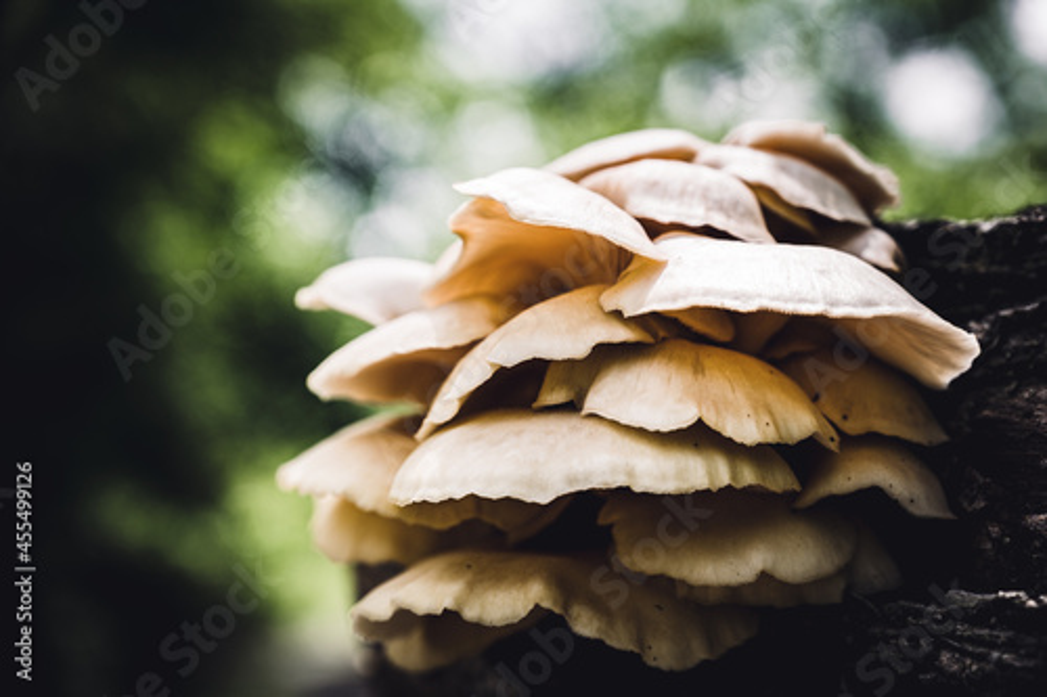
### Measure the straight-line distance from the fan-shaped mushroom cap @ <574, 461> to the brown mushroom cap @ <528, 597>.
~4.0 centimeters

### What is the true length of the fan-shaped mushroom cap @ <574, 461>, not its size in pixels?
~8.8 centimeters

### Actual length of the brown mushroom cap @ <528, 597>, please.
~9.9 centimeters

